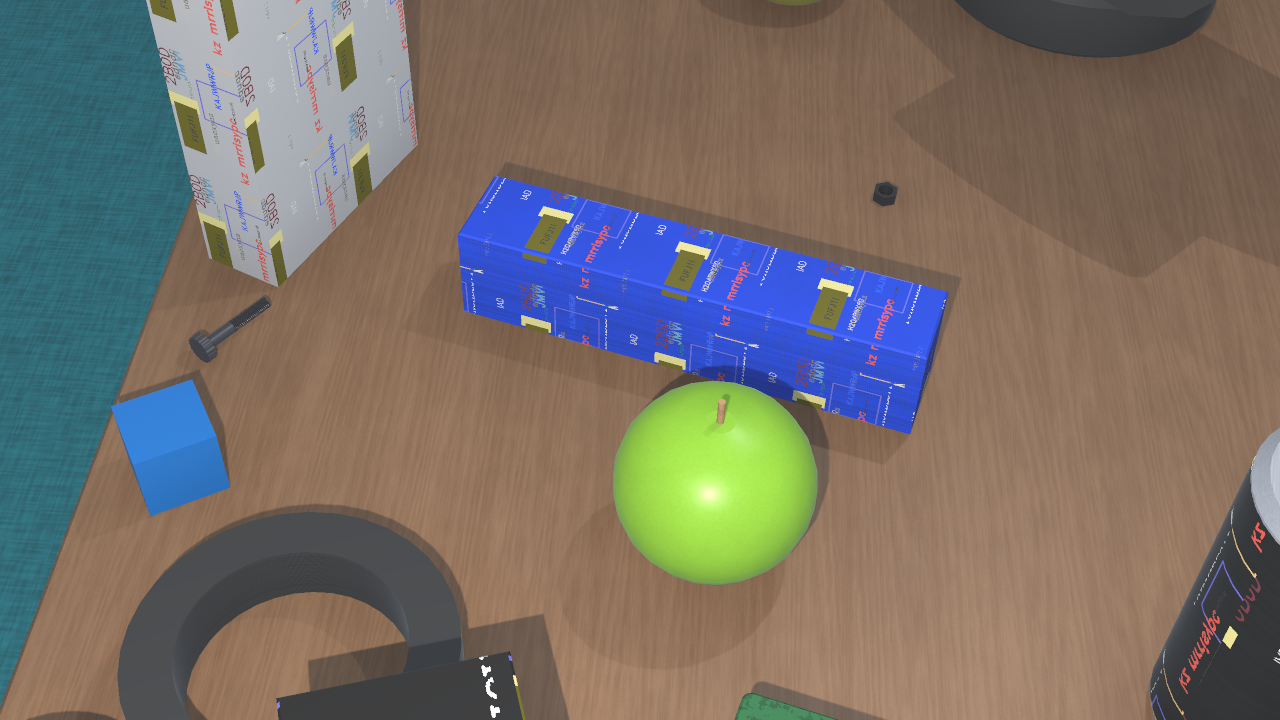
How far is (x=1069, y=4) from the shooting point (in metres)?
0.762

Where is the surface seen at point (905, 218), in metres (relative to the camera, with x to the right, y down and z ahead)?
(0.116, -0.062, 0.706)

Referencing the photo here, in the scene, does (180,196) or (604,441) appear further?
(180,196)

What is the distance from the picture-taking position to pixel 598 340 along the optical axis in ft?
2.118

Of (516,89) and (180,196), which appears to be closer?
(516,89)

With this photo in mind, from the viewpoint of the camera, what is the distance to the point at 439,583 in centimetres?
54.4

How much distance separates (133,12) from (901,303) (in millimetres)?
1800

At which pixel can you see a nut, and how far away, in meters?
(885, 190), 0.715 meters

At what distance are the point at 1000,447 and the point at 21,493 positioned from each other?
1265 millimetres

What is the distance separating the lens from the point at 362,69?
0.665 metres

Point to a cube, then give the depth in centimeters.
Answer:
(171,447), 57.3 centimeters

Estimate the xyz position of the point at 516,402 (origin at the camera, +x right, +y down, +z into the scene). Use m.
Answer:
(-0.048, 0.017, 0.630)

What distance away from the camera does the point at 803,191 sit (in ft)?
2.349

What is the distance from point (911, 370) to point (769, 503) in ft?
0.317

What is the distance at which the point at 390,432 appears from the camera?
2.029ft

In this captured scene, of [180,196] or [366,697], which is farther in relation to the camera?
[180,196]

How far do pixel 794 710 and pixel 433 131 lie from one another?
0.348 meters

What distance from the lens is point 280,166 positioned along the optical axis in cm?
63.6

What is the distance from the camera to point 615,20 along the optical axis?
79.8cm
